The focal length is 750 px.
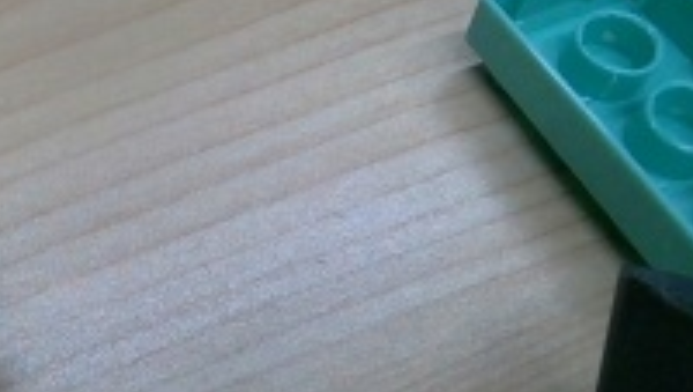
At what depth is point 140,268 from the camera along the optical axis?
0.106 metres

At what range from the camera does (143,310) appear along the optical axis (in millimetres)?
102

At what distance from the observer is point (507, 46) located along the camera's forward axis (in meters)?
0.126

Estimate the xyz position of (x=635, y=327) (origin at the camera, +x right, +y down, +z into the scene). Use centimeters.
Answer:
(3.1, 1.5, 8.8)

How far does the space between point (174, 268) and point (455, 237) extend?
4.2cm

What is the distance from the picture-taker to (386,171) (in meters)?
0.122

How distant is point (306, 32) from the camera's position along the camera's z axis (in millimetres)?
136

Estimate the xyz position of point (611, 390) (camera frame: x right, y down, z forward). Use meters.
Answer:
(0.030, 0.023, 0.093)

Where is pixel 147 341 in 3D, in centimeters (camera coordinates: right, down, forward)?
(-2.7, 2.0, 10.0)

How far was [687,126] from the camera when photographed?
125 mm

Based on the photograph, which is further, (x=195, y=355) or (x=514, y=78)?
(x=514, y=78)

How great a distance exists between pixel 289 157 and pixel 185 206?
19mm

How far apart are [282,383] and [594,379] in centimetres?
4.3

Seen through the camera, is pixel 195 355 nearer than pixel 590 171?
Yes

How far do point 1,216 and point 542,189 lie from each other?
3.29 inches

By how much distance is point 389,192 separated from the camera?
120mm

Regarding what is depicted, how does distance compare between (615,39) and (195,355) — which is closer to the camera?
(195,355)

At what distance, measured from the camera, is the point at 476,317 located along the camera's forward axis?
4.38 inches

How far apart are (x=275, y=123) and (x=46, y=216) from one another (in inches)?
1.56

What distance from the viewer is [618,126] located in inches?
4.88
